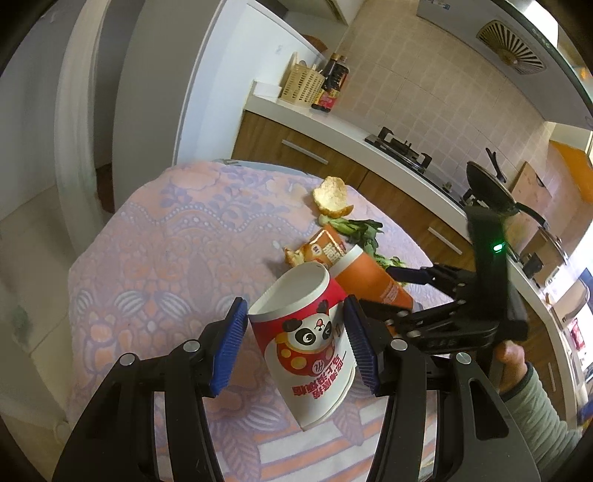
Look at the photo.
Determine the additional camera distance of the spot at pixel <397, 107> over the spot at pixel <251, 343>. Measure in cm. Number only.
67.8
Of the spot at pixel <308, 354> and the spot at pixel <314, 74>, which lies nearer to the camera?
spot at pixel <308, 354>
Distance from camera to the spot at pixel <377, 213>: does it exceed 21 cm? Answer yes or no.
Yes
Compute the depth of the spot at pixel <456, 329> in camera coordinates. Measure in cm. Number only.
12.1
